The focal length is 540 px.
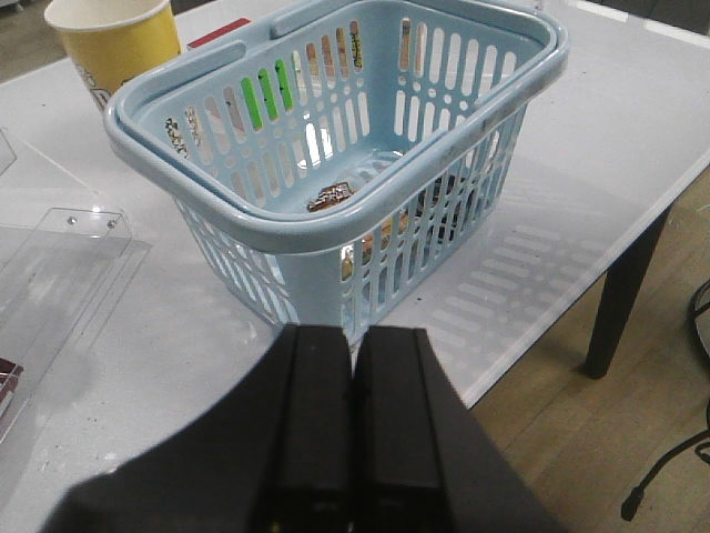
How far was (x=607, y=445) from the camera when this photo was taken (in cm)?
114.7

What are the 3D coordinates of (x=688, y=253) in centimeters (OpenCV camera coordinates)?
(90.3, 3.3, 149.1)

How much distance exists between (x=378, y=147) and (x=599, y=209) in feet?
0.790

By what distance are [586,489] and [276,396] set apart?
1.203 meters

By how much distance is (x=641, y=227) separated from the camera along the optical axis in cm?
52.8

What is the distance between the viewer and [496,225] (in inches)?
21.18

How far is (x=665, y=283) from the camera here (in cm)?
142.6

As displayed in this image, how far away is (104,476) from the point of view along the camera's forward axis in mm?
65

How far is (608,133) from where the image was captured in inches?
24.84

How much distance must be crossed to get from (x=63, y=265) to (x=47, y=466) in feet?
0.680

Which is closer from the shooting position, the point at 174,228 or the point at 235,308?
the point at 235,308

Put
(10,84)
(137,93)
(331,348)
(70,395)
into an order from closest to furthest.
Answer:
(331,348), (137,93), (70,395), (10,84)

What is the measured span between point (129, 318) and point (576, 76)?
0.613 m

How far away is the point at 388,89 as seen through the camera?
0.574 metres

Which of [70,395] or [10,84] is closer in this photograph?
[70,395]

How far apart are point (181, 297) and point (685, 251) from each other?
57.25 inches

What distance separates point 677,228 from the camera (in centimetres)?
155.5

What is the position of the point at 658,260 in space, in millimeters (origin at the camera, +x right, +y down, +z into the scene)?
(817, 50, 1481)

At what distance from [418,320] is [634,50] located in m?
0.549

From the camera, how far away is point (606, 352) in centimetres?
117.6

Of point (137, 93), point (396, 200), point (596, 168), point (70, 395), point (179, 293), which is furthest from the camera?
point (596, 168)

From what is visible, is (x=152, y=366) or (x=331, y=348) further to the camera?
(x=152, y=366)

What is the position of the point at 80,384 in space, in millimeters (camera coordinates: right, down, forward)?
(-223, 115, 443)
